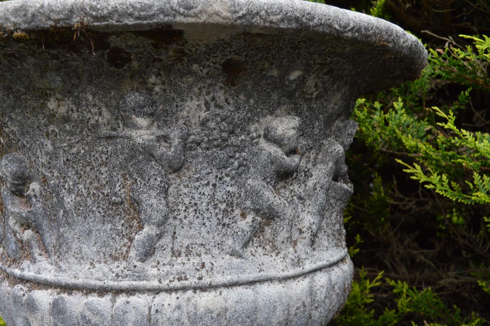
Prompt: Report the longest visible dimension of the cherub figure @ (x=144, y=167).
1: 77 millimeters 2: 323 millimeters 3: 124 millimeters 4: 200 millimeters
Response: 4: 200 millimeters

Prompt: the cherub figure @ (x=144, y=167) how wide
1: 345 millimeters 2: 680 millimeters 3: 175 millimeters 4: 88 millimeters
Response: 4: 88 millimeters

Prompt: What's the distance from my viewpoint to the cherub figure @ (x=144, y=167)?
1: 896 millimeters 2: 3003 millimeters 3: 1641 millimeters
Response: 1: 896 millimeters

